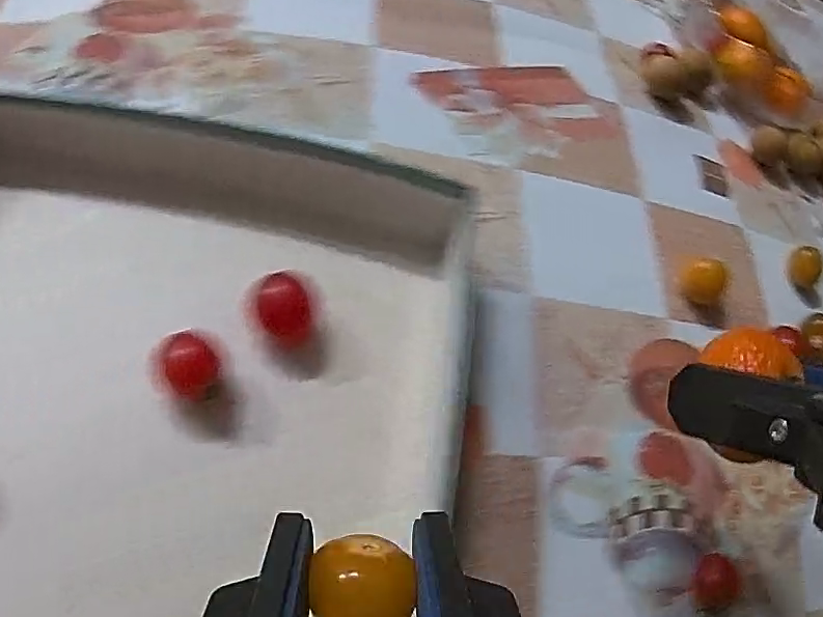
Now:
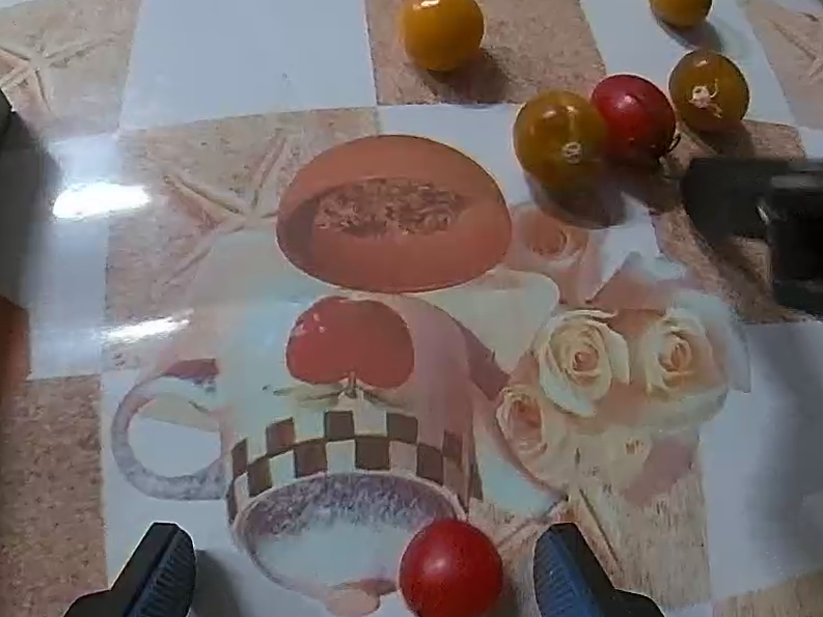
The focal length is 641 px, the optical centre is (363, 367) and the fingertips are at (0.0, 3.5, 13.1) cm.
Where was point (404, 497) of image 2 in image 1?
[686, 544]
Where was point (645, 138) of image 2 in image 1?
[795, 370]
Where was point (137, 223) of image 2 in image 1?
[551, 364]
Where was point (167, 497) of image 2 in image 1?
[578, 535]
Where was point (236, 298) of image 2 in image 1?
[609, 424]
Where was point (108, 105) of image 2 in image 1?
[517, 270]
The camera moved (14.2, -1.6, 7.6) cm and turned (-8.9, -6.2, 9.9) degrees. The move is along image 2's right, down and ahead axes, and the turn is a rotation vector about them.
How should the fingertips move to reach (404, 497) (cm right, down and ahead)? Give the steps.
Match in image 1: (686, 544)
Lens distortion: too large to triangulate
Depth ≈ 12.8 cm
Right of the camera = (x − centre x) × depth / focal length = (404 − 363) × 12.8 / 641 = 0.8 cm
Down from the camera = (y − centre y) × depth / focal length = (497 − 367) × 12.8 / 641 = 2.6 cm
From the fingertips = (right, down, depth) − fingertips = (0.8, 2.6, 12.8) − (0.0, 3.5, 13.1) = (0.8, -0.9, -0.3) cm
Between the fingers? yes
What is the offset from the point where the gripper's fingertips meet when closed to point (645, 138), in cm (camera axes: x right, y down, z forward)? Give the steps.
Match in image 1: (795, 370)
Lens distortion: too large to triangulate
Depth ≈ 13.4 cm
Right of the camera ≈ 6.6 cm
Down from the camera ≈ -5.4 cm
From the fingertips = (right, down, depth) − fingertips = (6.6, -5.4, 13.4) − (0.0, 3.5, 13.1) = (6.6, -8.9, 0.3) cm
Between the fingers? no
